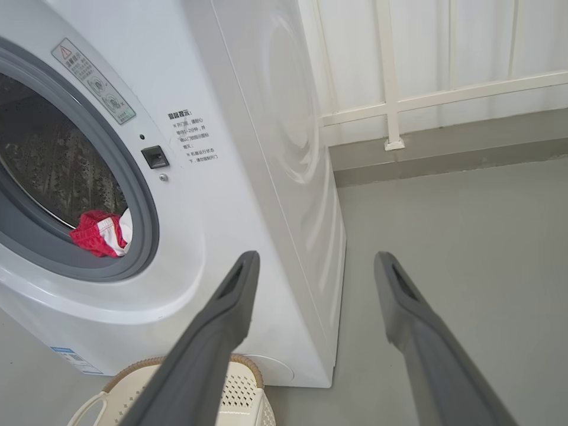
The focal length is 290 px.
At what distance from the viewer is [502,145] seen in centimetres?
85.8

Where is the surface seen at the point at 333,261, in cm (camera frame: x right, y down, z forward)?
(10.5, 10.2, 59.7)

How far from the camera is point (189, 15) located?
0.214 m

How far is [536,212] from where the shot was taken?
0.686m

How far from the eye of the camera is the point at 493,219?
715 millimetres

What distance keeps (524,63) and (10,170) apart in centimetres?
134.0

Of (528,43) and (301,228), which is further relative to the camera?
(528,43)

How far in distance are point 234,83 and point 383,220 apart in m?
0.691

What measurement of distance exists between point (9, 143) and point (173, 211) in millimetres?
364

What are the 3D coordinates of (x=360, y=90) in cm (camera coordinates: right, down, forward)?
(27.0, -43.5, 100.3)

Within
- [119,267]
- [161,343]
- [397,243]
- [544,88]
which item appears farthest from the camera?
[544,88]

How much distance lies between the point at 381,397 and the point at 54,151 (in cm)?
75.0

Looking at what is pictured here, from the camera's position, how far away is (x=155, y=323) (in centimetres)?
46.9

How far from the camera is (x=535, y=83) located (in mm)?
859

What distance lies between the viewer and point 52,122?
568 millimetres

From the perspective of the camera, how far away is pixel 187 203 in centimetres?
33.3

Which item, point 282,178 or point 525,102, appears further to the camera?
point 525,102

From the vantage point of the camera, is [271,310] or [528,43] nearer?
[271,310]

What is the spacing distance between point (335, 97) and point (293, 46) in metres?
0.611

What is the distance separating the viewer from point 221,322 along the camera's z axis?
7.4 centimetres

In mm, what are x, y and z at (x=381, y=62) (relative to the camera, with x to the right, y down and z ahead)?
(328, -506, 936)

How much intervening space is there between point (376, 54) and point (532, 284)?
2.632ft

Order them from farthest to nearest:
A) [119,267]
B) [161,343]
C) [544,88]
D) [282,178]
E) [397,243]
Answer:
[544,88], [397,243], [161,343], [119,267], [282,178]
